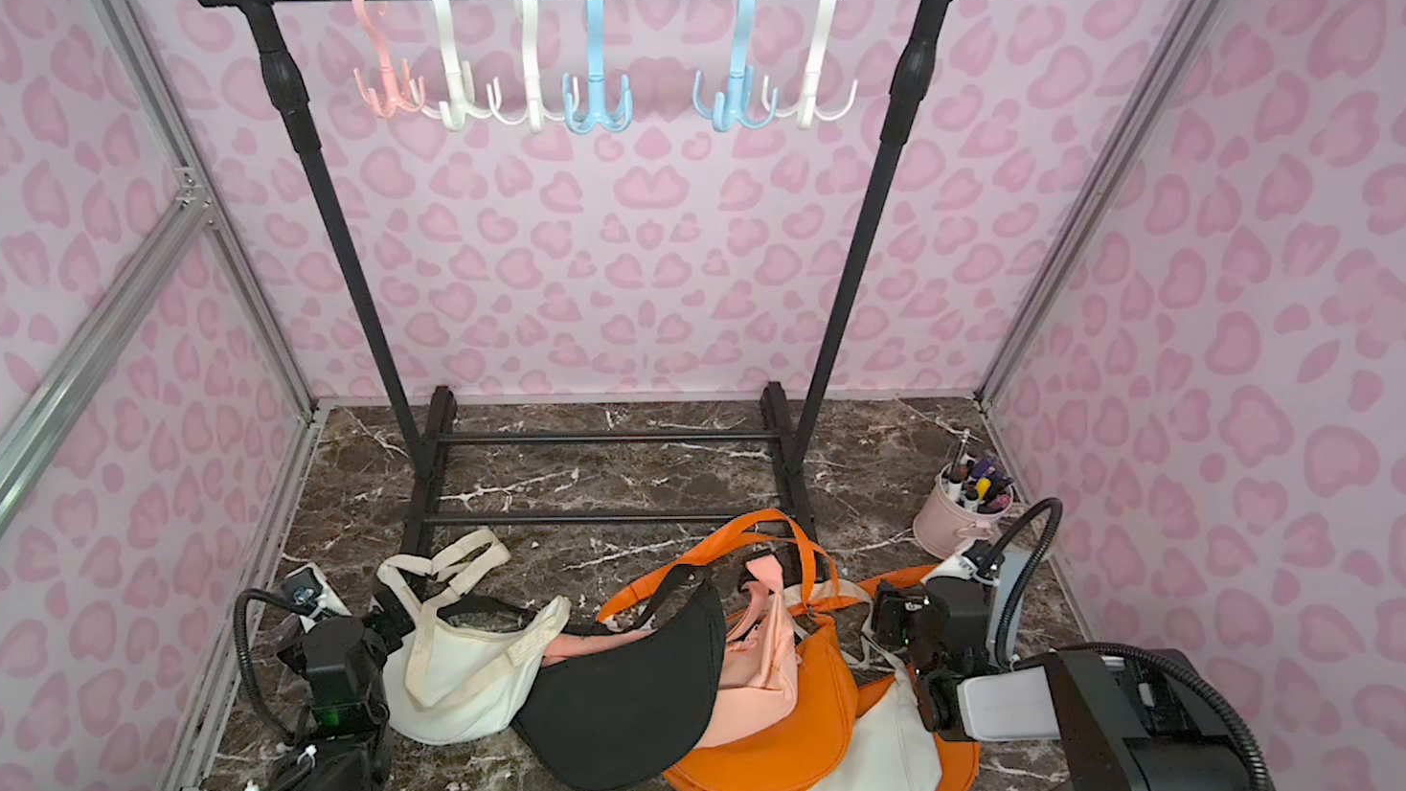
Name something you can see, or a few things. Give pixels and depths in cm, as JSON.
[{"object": "pink shoulder bag", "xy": [759, 678], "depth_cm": 82.0}, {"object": "small orange sling bag", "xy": [800, 766], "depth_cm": 79.1}, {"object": "black sling bag", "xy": [612, 711], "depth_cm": 85.4}, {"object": "cream bag striped strap", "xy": [444, 680], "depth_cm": 89.8}, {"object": "large orange crescent bag", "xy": [959, 759], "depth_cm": 79.9}, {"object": "pink pen cup", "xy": [968, 500], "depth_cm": 93.0}]
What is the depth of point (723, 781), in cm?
78.9
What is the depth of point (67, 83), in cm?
74.4
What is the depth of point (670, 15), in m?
0.833
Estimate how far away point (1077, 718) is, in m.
0.494
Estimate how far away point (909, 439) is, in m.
1.177
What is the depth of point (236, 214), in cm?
100.5
